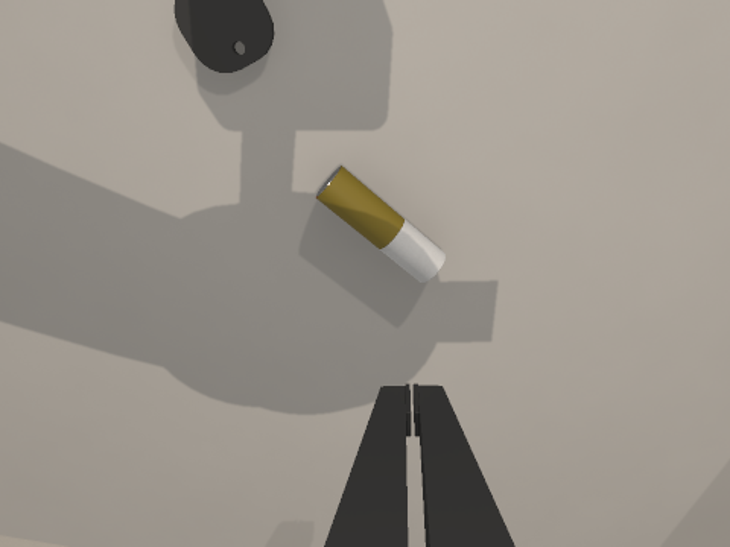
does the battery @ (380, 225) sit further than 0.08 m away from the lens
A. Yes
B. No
A
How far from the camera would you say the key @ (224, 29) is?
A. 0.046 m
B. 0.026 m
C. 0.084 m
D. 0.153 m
D
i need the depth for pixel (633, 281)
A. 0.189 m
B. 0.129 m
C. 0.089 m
A
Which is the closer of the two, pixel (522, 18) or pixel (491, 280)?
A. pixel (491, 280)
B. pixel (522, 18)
B
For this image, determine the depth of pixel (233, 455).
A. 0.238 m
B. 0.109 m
A
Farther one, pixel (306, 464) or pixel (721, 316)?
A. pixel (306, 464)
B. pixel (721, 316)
A
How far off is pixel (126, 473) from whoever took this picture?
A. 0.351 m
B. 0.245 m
B
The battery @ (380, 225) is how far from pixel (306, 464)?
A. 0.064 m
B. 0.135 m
B
